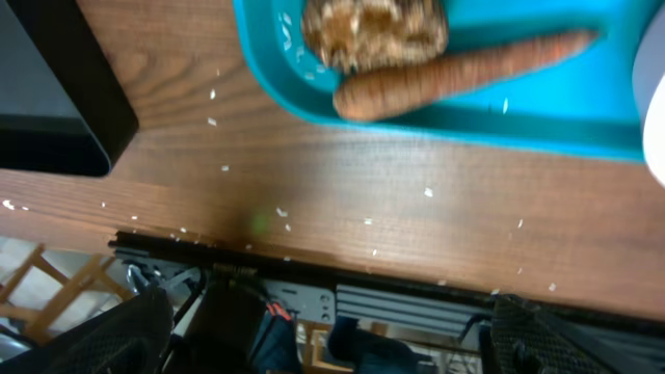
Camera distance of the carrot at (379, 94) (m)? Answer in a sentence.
The range from the camera to the carrot at (379, 94) is 0.169 m.

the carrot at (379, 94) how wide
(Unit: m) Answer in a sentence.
The carrot at (379, 94) measures 0.018 m across.

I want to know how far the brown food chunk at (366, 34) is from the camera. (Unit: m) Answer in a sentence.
The camera sees the brown food chunk at (366, 34) at a depth of 0.156 m.

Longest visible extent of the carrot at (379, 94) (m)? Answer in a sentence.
The estimated length of the carrot at (379, 94) is 0.118 m.

